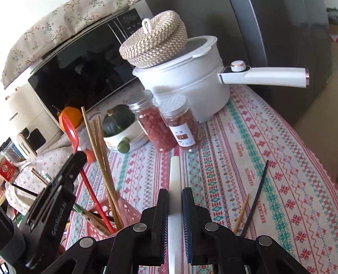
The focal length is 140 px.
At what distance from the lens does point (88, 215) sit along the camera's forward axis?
217mm

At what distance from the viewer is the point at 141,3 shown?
703mm

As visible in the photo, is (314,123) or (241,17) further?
(314,123)

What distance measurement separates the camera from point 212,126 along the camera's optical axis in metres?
0.423

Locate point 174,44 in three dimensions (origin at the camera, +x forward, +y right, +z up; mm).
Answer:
(338, 11, 206)

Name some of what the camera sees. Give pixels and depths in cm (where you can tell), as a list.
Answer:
- pink basket [125, 213]: 22.2 cm
- white utensil [175, 176]
- red spoon [69, 129]
- dark chopstick [258, 192]: 24.5 cm

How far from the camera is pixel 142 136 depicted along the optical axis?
452mm

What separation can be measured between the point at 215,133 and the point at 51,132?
2.098 feet

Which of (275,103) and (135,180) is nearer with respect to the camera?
(135,180)

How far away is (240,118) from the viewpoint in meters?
0.399

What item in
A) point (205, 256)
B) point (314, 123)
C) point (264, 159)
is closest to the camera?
point (205, 256)

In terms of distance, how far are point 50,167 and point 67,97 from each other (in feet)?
0.957

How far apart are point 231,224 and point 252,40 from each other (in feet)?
1.605

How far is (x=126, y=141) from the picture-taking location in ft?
1.350

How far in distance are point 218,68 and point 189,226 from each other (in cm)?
39.0

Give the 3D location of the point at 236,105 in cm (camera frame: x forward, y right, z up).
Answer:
(44.1, 18.4, 8.7)

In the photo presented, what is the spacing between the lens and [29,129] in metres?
0.521

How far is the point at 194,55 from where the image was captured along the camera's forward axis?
32.4cm
